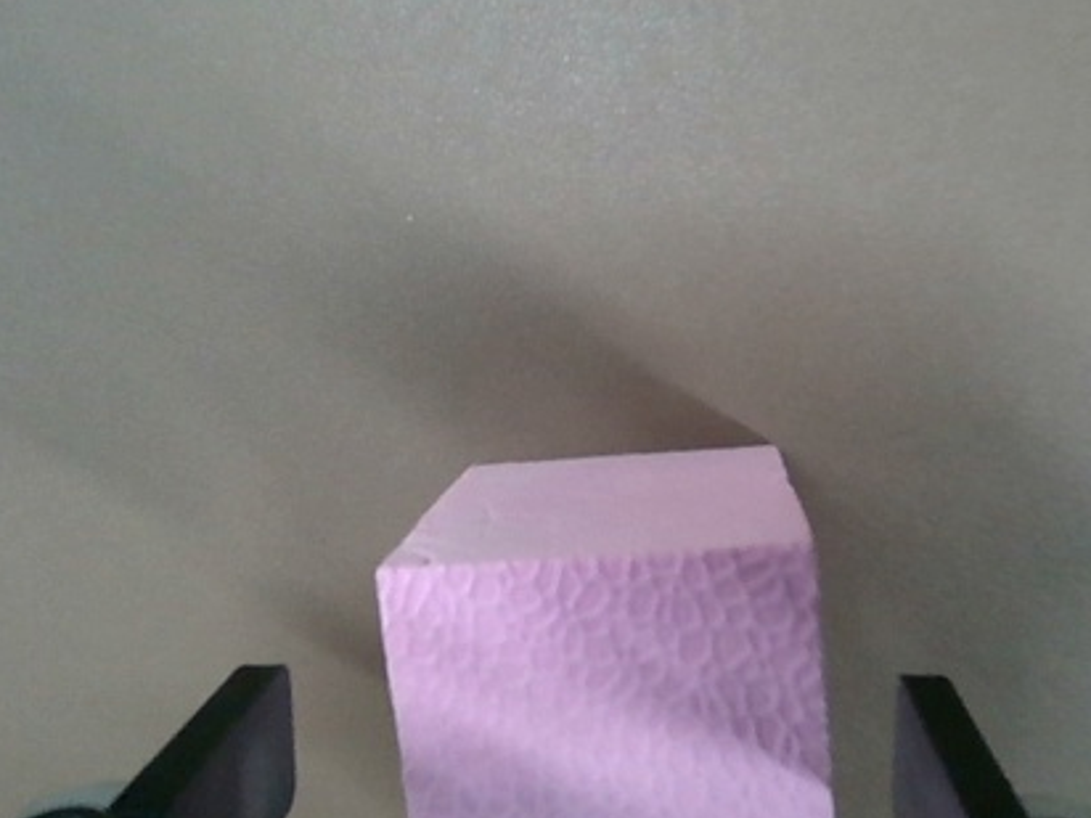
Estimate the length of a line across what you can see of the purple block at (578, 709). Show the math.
Real size ~ 6.0 cm
Edges: (398, 722), (823, 692)
Size in pixels = sqrt((823 - 398)**2 + (722 - 692)**2) = 426 px
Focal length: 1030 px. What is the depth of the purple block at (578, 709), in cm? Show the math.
Distance = focal length * real size / size in pixels = 1030 * 6.0 / 426 = 14.5 cm
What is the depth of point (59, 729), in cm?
21.2
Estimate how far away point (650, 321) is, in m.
0.197
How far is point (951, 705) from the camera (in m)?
0.139
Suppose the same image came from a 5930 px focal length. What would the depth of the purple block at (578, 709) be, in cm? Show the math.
Distance = focal length * real size / size in pixels = 5930 * 6.0 / 426 = 83.5 cm
